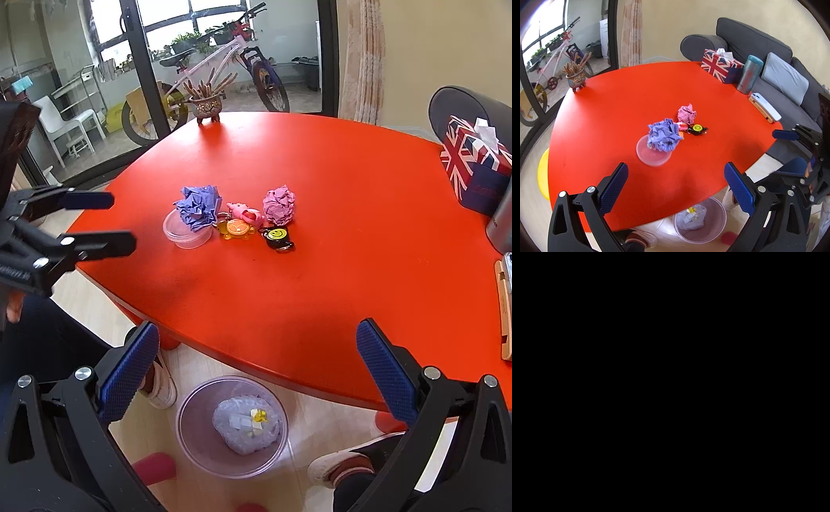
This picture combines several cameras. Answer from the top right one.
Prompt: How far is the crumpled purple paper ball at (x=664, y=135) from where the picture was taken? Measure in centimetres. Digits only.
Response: 17.9

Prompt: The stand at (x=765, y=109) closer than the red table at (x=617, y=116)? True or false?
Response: False.

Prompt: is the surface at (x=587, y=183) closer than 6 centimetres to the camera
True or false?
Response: False.

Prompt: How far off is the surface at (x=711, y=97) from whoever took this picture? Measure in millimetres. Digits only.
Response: 350

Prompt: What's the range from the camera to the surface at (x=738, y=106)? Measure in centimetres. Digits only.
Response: 34.6

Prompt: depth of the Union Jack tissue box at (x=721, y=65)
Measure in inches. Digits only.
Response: 15.5

